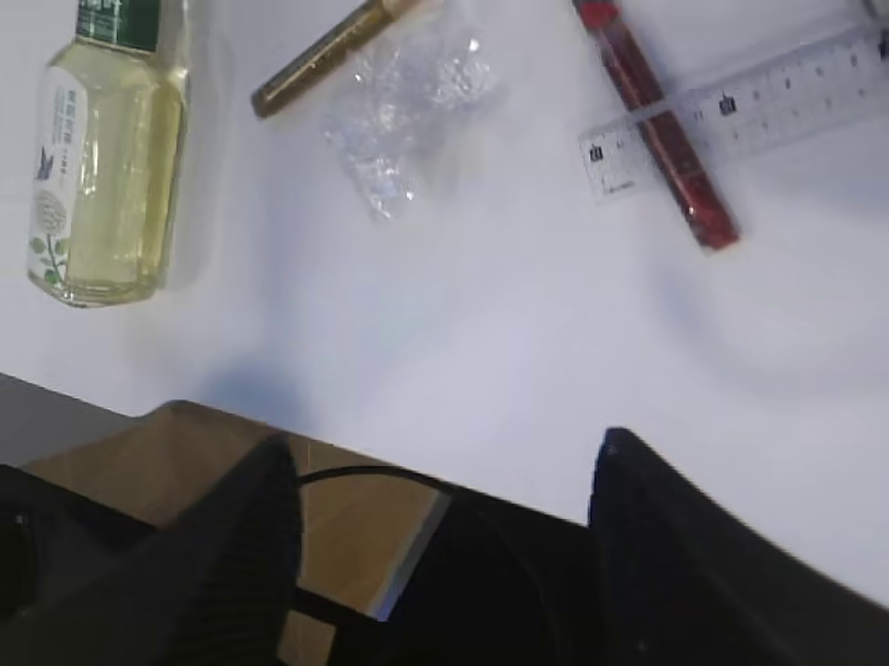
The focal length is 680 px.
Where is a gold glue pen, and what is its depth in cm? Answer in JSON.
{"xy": [285, 83], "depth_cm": 35.3}
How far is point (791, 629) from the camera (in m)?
0.06
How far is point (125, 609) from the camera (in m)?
0.07
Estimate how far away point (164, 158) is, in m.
0.40
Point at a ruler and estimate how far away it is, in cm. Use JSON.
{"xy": [828, 83], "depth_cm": 23.1}
